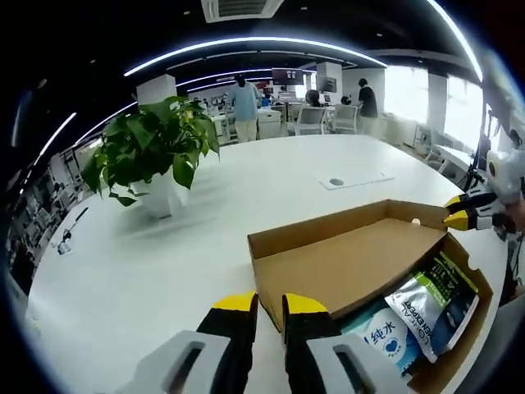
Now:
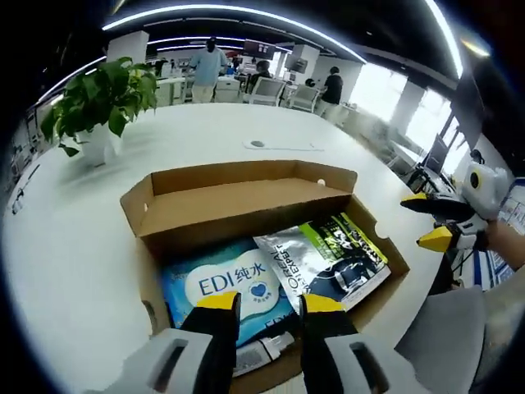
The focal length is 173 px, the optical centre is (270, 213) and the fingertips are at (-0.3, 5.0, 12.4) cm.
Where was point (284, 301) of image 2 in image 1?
[410, 350]
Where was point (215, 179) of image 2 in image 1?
[320, 234]
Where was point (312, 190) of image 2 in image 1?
[413, 234]
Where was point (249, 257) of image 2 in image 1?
[380, 317]
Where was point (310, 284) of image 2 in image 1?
[433, 330]
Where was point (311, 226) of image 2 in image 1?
[424, 274]
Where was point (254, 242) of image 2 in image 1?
[385, 302]
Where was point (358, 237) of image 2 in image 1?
[456, 274]
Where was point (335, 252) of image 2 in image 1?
[444, 294]
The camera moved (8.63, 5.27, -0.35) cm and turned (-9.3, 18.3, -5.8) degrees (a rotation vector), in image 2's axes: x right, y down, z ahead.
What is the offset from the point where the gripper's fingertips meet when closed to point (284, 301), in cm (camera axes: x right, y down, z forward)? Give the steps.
Match in image 1: (410, 350)
Lens distortion: too large to triangulate
Depth by eye ≈ 16.8 cm
Right of the camera ≈ 1.5 cm
Down from the camera ≈ 9.4 cm
Offset = (right, down, depth) − fingertips = (1.5, 9.4, 16.8) − (-0.3, 5.0, 12.4) = (1.8, 4.4, 4.4) cm
If I closed now, would that point be between the fingertips? no
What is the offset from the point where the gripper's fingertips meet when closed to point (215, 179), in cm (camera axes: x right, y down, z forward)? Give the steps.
Match in image 1: (320, 234)
Lens distortion: too large to triangulate
Depth by eye ≈ 29.3 cm
Right of the camera ≈ -9.9 cm
Down from the camera ≈ -6.1 cm
Offset = (right, down, depth) − fingertips = (-9.9, -6.1, 29.3) − (-0.3, 5.0, 12.4) = (-9.6, -11.1, 16.9) cm
If I closed now, would that point be between the fingertips? no
